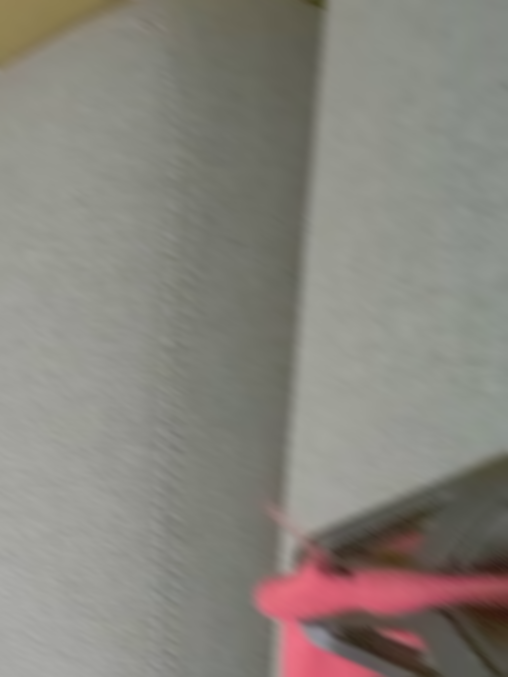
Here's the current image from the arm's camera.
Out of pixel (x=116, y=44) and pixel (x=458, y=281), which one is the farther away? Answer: pixel (x=116, y=44)
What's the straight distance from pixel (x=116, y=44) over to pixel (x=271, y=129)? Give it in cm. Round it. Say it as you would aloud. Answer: nine centimetres
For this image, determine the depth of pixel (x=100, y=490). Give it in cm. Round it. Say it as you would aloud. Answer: thirty-eight centimetres
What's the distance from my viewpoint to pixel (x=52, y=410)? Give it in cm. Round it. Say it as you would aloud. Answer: forty-one centimetres
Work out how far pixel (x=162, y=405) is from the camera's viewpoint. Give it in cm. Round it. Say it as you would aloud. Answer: thirty-eight centimetres
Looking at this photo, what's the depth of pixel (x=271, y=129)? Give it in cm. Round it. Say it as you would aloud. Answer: forty-two centimetres
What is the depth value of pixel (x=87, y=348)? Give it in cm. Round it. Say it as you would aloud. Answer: forty centimetres
